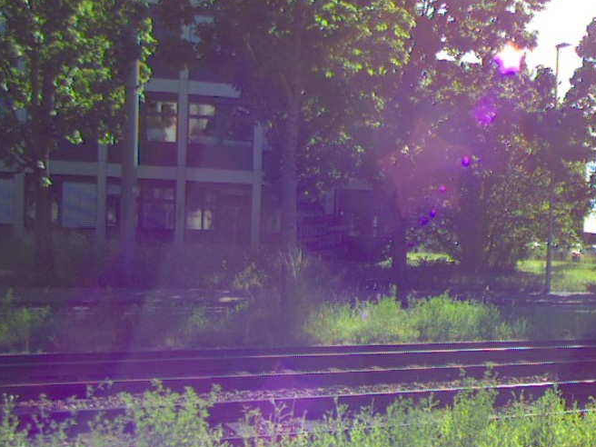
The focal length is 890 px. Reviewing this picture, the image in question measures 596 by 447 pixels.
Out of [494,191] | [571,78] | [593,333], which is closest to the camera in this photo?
[593,333]

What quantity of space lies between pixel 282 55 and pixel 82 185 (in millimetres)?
29778

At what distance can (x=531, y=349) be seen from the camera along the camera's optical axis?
14.0 metres

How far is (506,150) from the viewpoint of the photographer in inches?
1310

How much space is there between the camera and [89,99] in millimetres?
24630

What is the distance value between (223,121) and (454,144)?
24417 millimetres

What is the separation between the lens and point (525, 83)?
30.8m

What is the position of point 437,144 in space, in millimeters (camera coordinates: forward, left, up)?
(29651, -4710, 2543)

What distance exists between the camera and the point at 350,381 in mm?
10625

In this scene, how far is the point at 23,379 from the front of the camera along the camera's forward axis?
31.2 feet

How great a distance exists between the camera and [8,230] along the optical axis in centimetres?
3775

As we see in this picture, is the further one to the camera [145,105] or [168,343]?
[145,105]

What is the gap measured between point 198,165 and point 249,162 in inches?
95.4

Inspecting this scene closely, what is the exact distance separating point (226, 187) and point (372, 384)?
1342 inches

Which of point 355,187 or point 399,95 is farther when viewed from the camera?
point 355,187

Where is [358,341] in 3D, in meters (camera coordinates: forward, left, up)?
(13.63, -0.95, -1.74)

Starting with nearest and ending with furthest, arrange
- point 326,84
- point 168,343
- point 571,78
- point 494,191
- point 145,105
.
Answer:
point 168,343, point 326,84, point 571,78, point 494,191, point 145,105

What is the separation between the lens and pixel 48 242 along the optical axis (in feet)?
88.9

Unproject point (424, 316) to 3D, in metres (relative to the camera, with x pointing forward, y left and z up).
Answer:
(15.44, -2.24, -1.56)

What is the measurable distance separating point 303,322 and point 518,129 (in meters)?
17.7

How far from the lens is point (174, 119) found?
43558mm

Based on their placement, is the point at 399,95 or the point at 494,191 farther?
the point at 494,191

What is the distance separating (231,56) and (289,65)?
3.48 ft
